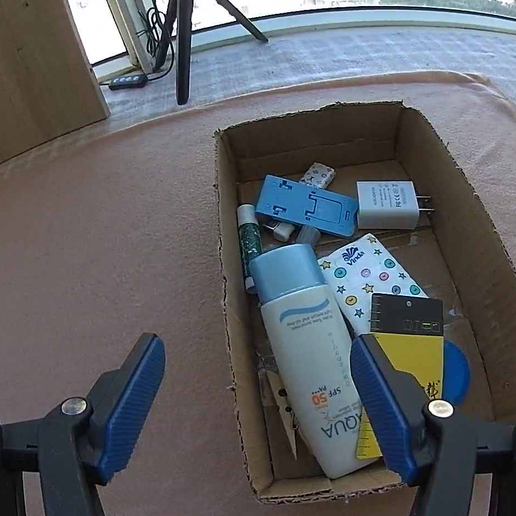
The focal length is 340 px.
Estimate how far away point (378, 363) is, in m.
0.091
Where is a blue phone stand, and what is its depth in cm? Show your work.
Position in the image: (303, 204)
Endpoints: (259, 194), (357, 218)
Size in pixels = sqrt((357 - 259)**2 + (218 - 194)**2) = 101 px
Real size ~ 7.9 cm
Depth = focal length * real size / size in pixels = 340 * 7.9 / 101 = 26.6 cm
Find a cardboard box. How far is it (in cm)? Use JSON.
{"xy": [485, 224], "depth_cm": 18.5}
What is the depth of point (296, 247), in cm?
20.8
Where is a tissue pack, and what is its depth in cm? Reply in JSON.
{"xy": [370, 276], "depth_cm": 21.0}
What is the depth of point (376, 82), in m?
0.371
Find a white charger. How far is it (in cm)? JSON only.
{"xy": [389, 204], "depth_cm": 23.8}
